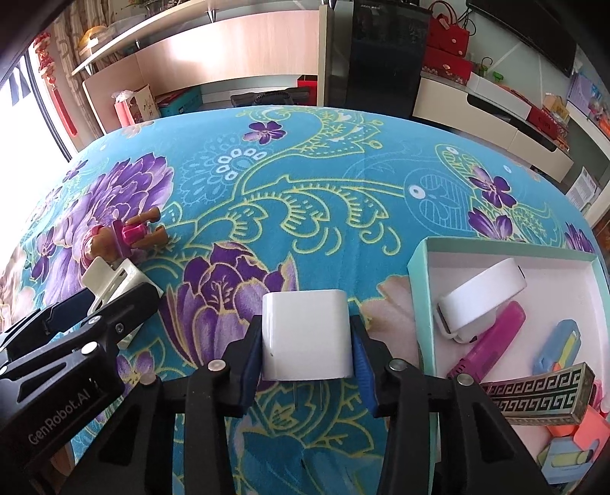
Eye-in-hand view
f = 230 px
**Question:** Which side of centre, left or right, is the only one the part of the teal box at (419, 274) is absent from?
[A] right
[B] left
**Answer:** B

**Question:** Scanning the photo from its right edge to its left, does the centre come after or before the teal box at (419, 274)?
[A] after
[B] before
**Answer:** A

